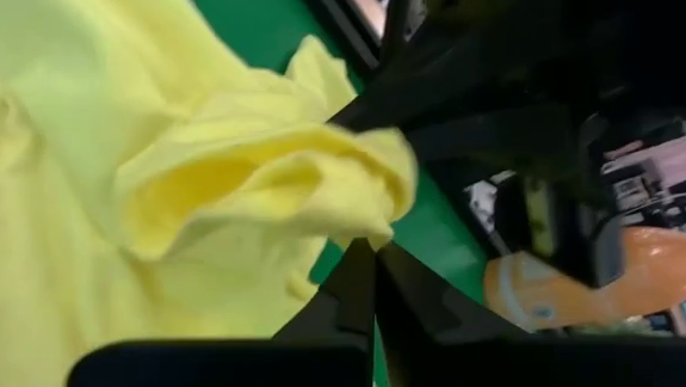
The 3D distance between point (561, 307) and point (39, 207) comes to 44 centimeters.
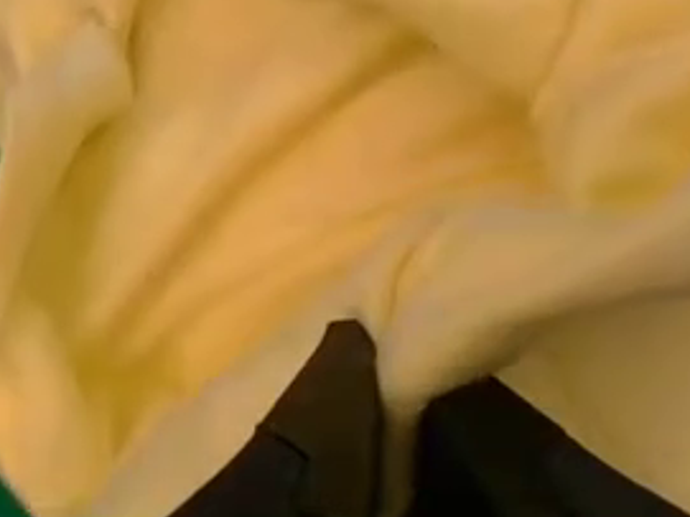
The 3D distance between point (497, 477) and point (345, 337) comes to 4 centimeters.
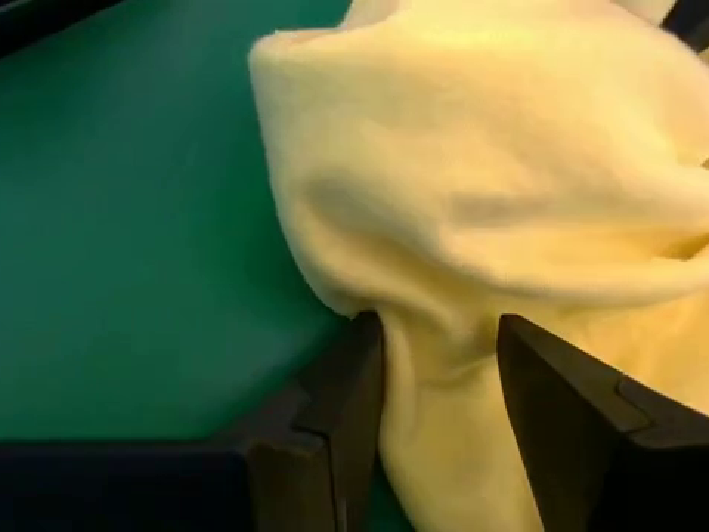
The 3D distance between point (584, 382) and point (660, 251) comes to 6 centimeters.
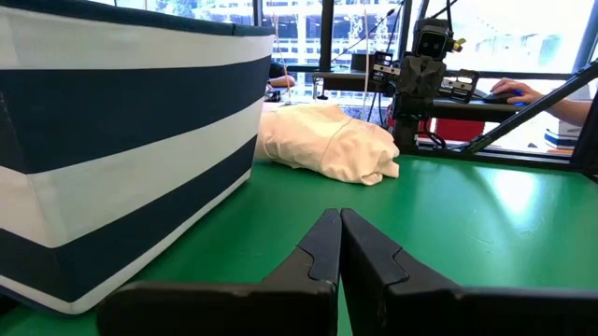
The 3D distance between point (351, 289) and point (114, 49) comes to 21 centimeters.
